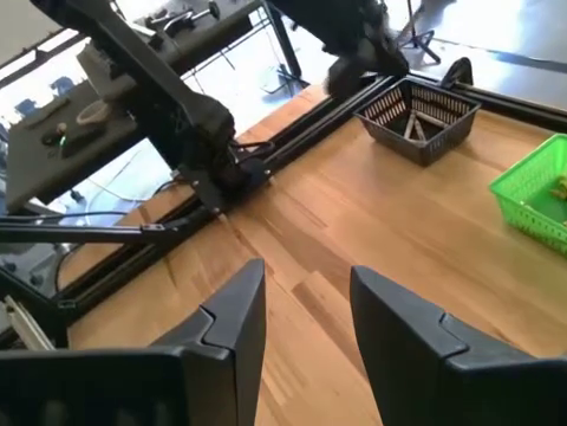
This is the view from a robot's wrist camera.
In this photo, of pixel (213,268) and pixel (273,400), the more distant one is pixel (213,268).
A straight line from pixel (210,349) to pixel (435,84) would be 663 mm long.
A string stretched from pixel (565,316) to pixel (273,400) would measure 301 mm.
Seen from the camera, of pixel (10,107) and pixel (451,331) the further one is pixel (10,107).
From pixel (451,331) to pixel (10,107) it is 3236 mm.
